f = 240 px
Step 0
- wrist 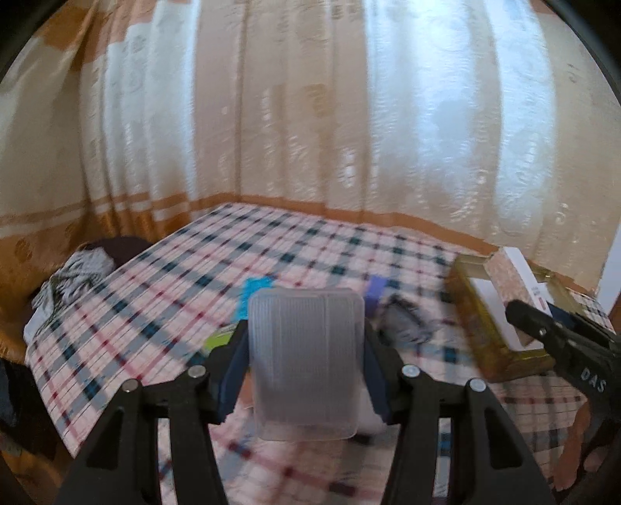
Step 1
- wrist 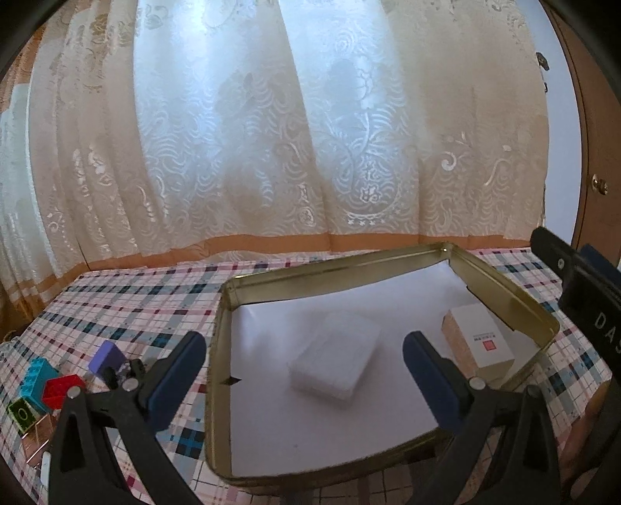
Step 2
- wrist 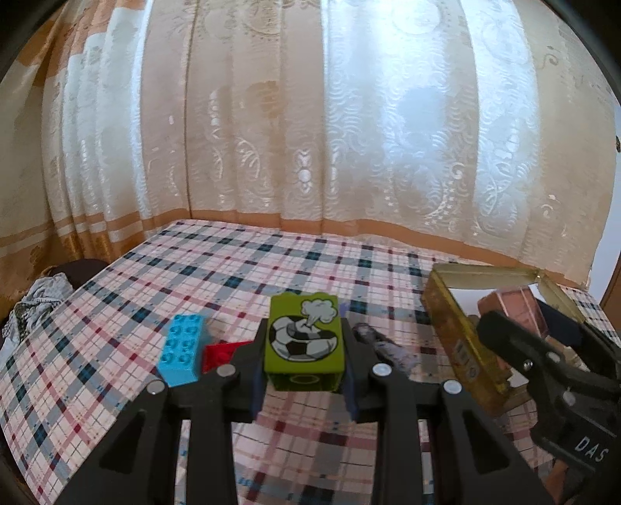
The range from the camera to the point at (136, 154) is 40.3 cm.
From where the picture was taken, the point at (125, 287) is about 28.4 cm away.
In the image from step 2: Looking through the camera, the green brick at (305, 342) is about 9.1 cm away.
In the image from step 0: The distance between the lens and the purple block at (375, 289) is 25.4 cm.
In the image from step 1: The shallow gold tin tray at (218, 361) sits 15.9 cm from the camera.
